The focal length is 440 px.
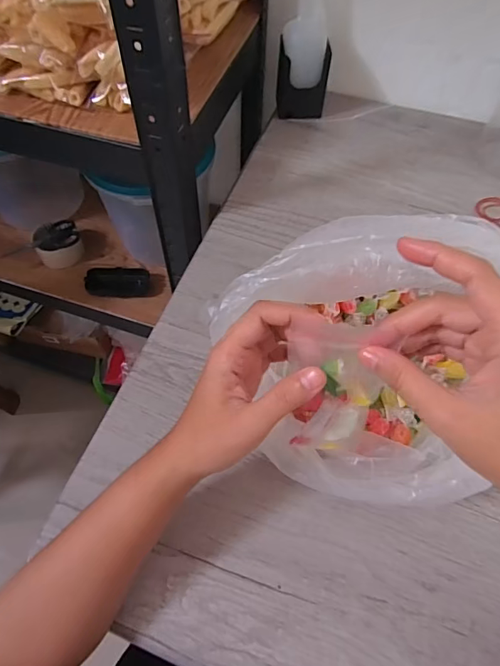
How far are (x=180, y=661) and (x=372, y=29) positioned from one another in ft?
2.30

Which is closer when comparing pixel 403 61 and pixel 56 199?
pixel 403 61

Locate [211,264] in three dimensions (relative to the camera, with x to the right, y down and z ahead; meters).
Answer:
(-0.042, -0.072, 0.474)

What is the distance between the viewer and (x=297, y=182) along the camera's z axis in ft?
1.81

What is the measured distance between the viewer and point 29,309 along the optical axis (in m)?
1.06

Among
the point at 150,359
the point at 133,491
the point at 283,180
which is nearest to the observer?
the point at 133,491

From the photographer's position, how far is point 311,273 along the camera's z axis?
291 millimetres

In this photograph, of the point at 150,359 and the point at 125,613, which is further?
the point at 150,359

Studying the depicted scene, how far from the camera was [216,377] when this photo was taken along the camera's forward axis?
252 mm

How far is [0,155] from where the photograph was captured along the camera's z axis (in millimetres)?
781

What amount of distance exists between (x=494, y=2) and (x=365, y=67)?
15.3cm

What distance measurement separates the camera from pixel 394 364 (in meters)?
0.22

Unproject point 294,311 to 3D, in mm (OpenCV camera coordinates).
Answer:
(24, -11, 246)

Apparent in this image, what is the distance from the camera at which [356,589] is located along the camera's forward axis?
0.31 meters

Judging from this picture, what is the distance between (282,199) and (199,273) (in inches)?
5.78

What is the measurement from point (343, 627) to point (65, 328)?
36.35 inches

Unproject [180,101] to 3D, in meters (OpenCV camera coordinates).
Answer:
(-0.065, -0.210, 0.406)

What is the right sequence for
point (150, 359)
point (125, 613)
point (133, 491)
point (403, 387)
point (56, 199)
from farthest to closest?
1. point (56, 199)
2. point (150, 359)
3. point (125, 613)
4. point (133, 491)
5. point (403, 387)

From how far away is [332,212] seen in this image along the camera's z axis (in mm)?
521

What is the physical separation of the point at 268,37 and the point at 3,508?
119.7 centimetres

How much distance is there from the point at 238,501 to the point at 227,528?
0.071 feet

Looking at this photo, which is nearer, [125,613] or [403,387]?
[403,387]

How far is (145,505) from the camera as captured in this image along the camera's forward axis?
0.26 meters
